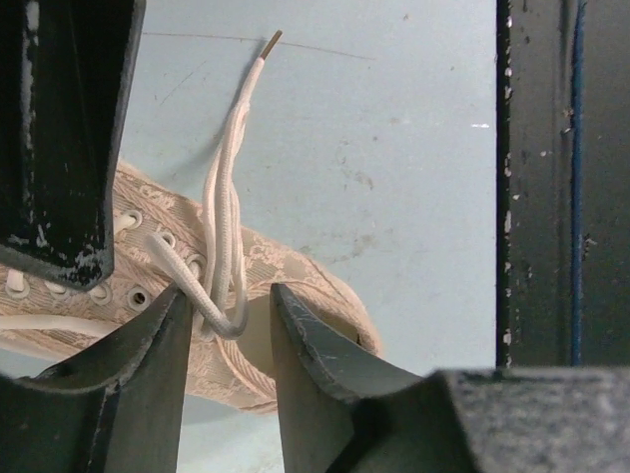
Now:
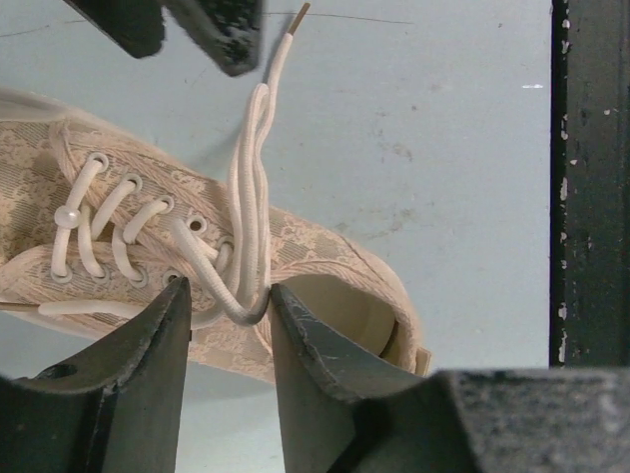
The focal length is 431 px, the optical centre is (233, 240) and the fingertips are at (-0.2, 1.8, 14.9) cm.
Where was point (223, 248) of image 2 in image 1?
[192, 266]
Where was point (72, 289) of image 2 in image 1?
[28, 305]
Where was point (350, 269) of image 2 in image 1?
[318, 290]
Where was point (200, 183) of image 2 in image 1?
[169, 199]
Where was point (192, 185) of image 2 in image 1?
[161, 201]
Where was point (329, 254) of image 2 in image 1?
[298, 274]
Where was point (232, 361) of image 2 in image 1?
[195, 385]
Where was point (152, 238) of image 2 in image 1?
[118, 254]
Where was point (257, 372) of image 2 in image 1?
[220, 396]
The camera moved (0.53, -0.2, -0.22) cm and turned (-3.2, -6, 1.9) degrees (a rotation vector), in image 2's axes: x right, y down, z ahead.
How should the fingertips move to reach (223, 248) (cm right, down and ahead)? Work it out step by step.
Same point in image 1: (192, 266)
Lens distortion: small
With the camera's turn undone = (192, 266) rotated by (3.2, 6, -1.9) degrees = (238, 242)
Parallax in x = 238 − 223 = 15 px
Pixels from centre = 238 − 233 = 5 px
Depth = (focal length × move right − pixels from centre × move ahead) / parallax = (431 × 0.53 − 5 × (-0.22)) / 15 = (228.43 − (-1.1)) / 15 = 229.53 / 15 = 15.3 cm
Right of the camera = (x − centre x) × depth / focal length = (223 − 233) × 15.3 / 431 = -0.4 cm
Down from the camera = (y − centre y) × depth / focal length = (248 − 240) × 15.3 / 431 = 0.3 cm
Offset = (right, down, depth) − fingertips = (-0.4, 0.3, 15.3) − (-0.2, 1.8, 14.9) = (-0.2, -1.5, 0.4) cm
Between the fingers? maybe
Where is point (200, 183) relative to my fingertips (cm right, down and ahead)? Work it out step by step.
Same point in image 1: (169, 199)
Lens distortion: small
With the camera's turn undone = (169, 199) rotated by (3.2, 6, -1.9) degrees = (213, 176)
Parallax in x = 213 − 200 = 13 px
Pixels from centre = 213 − 233 = -20 px
Depth = (focal length × move right − pixels from centre × move ahead) / parallax = (431 × 0.53 − (-20) × (-0.22)) / 13 = (228.43 − 4.4) / 13 = 224.03 / 13 = 17.2 cm
Right of the camera = (x − centre x) × depth / focal length = (200 − 233) × 17.2 / 431 = -1.3 cm
Down from the camera = (y − centre y) × depth / focal length = (183 − 240) × 17.2 / 431 = -2.3 cm
Offset = (right, down, depth) − fingertips = (-1.3, -2.3, 17.2) − (-0.2, 1.8, 14.9) = (-1.1, -4.1, 2.3) cm
Between the fingers? no
